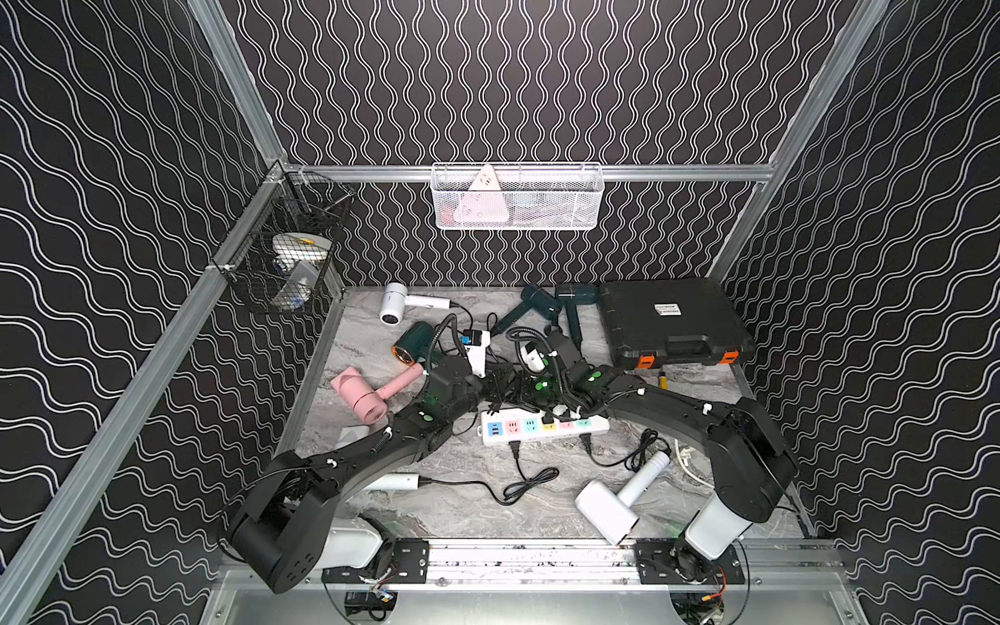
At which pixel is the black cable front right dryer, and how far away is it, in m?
(634, 460), 0.877 m
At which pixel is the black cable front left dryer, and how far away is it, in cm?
(548, 474), 84.9 cm
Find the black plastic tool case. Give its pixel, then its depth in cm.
(673, 322), 107.3 cm
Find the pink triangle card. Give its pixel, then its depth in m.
(485, 198), 0.938 m
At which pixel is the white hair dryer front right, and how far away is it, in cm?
(612, 512), 78.2 cm
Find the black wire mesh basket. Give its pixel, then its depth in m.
(283, 256), 0.831 m
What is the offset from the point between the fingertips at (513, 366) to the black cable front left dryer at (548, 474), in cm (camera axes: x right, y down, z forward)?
7.8, 23.8, 1.8
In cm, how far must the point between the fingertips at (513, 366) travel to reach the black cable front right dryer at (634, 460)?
35.2
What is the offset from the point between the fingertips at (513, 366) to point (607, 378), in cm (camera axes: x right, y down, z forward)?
15.2, 0.4, -18.4
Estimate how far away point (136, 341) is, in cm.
57.6
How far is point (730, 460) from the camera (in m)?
0.453
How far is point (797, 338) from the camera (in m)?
0.872
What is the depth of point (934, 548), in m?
0.586
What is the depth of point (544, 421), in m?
0.917
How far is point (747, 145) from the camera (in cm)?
91.7
